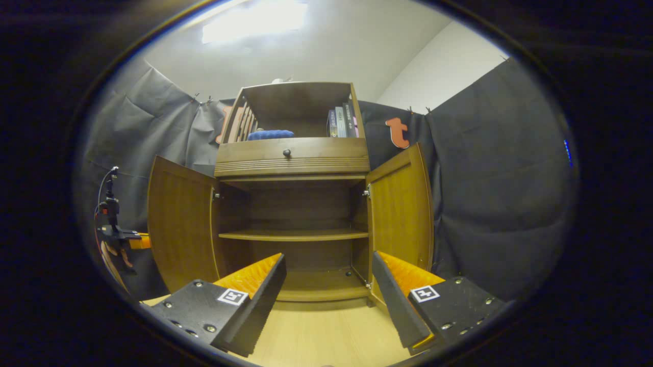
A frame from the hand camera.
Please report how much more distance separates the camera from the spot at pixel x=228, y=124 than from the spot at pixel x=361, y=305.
91 mm more distance.

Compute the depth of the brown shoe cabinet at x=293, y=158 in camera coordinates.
527 mm or so.

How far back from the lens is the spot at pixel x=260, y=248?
The spot at pixel x=260, y=248 sits about 753 mm away.

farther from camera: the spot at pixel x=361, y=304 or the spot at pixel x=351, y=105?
It would be the spot at pixel x=351, y=105.

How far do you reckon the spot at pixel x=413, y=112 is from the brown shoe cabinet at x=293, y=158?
I get 1255 mm.

